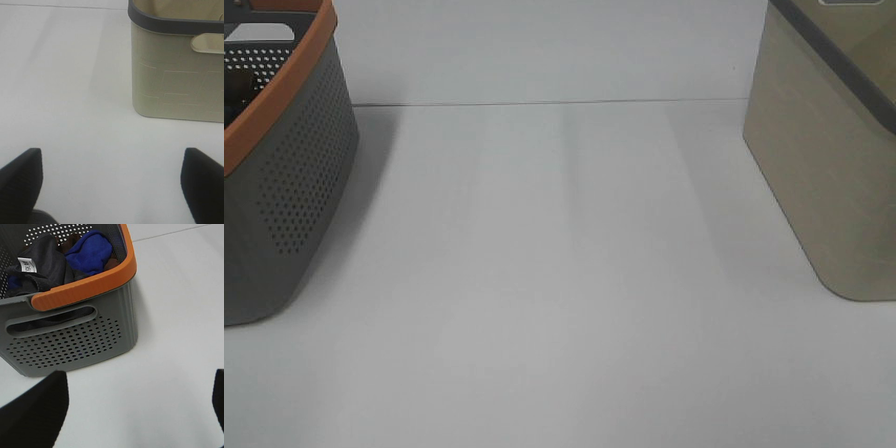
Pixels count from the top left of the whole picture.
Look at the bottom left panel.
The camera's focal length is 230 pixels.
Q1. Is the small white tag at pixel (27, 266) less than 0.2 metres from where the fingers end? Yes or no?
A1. No.

